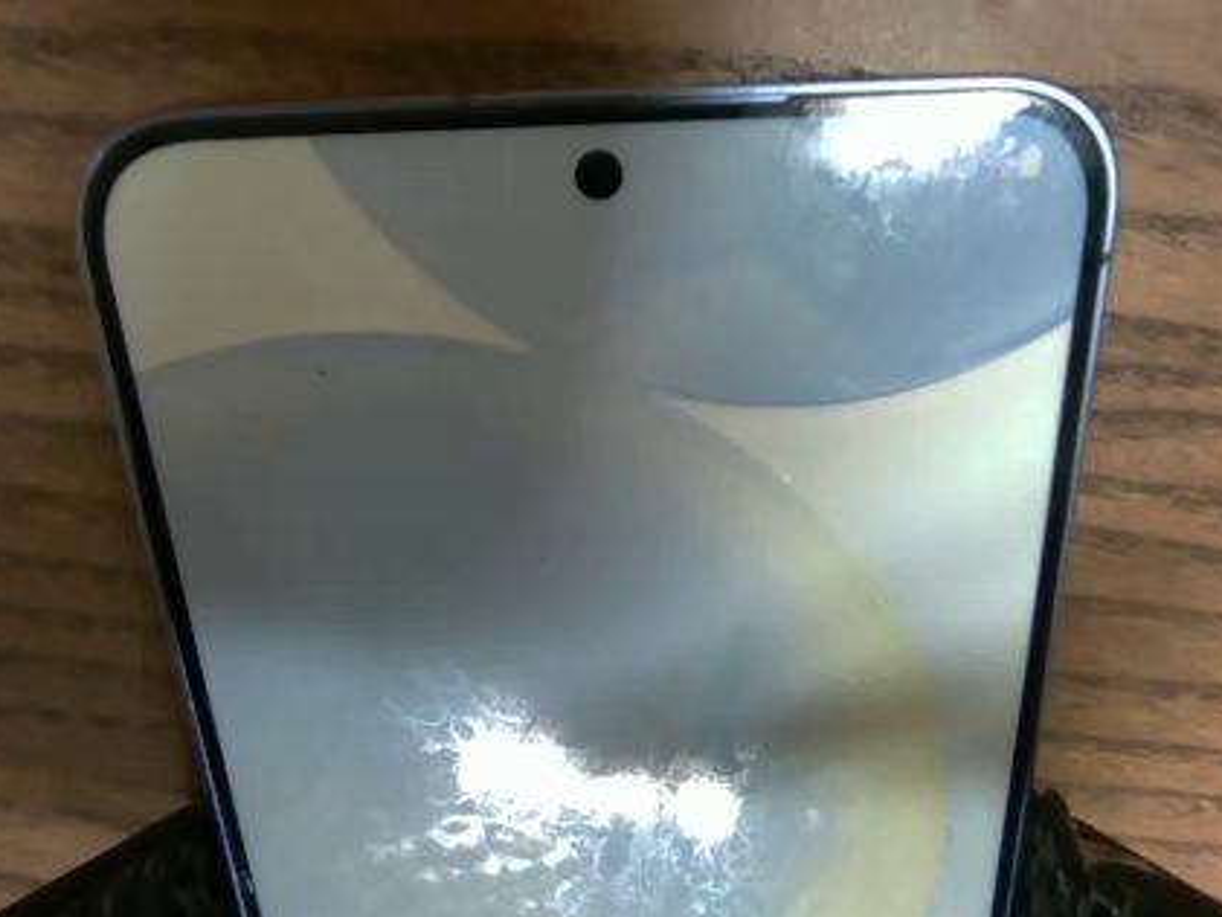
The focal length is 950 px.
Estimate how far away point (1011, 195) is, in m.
0.074
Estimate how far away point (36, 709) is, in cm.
9.0
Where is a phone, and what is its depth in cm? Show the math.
Location: (605, 367)
Edge pixels: (153, 571), (1059, 558)
Apparent size = sqrt((1059 - 153)^2 + (571 - 558)^2) = 906 px
Real size: about 8.0 cm
Distance = focal length * real size / apparent size = 950 * 8.0 / 906 = 8.4 cm
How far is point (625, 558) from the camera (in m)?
0.082
